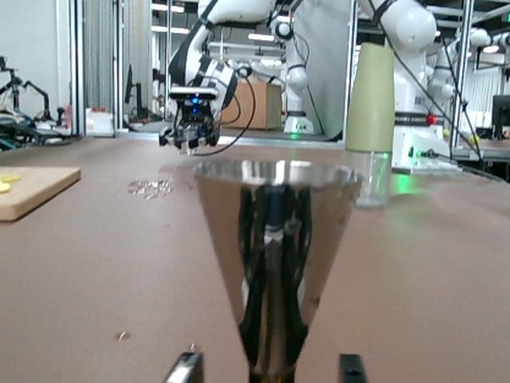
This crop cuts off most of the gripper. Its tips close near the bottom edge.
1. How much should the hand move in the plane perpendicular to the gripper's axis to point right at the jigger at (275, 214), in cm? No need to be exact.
right 0cm and up 6cm
